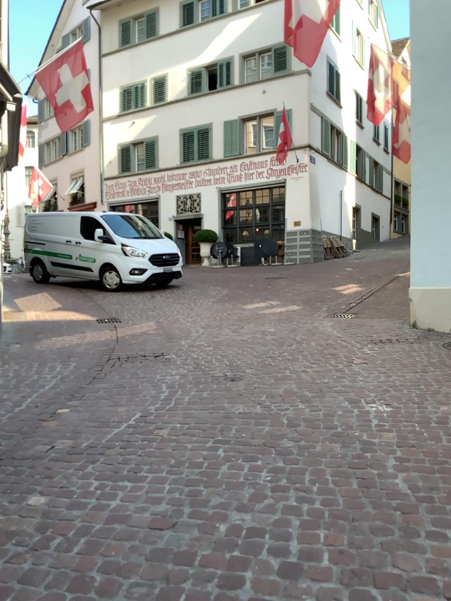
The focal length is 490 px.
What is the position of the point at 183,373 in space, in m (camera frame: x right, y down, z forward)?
(-0.40, 0.69, 4.59)

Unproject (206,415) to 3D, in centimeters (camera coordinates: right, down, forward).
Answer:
(-14, 83, 352)

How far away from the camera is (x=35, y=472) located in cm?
283

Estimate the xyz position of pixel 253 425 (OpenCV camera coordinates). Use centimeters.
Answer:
(18, 84, 330)

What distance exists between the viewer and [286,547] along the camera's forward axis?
2.01 m

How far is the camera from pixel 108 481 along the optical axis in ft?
8.71

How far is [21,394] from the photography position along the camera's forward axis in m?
4.15

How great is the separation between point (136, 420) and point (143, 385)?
2.67 feet

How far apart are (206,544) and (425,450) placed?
1426 mm

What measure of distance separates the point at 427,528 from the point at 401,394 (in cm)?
173

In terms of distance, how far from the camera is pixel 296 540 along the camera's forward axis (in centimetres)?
205

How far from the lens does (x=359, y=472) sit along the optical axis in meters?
2.58

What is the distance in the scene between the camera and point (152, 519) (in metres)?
2.27

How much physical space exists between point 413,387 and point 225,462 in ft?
6.09

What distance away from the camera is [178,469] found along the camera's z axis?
2732 millimetres

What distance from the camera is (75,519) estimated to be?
231 centimetres
